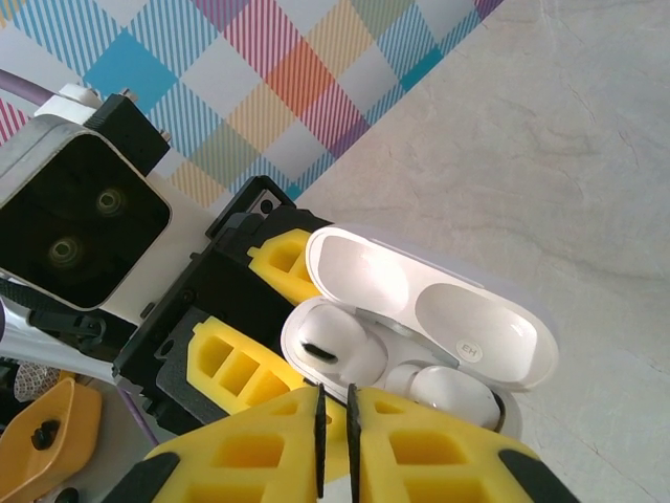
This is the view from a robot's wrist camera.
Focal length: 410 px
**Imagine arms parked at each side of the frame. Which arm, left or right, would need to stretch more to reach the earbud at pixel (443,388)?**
Left.

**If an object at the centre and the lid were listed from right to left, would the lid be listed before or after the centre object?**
Before.

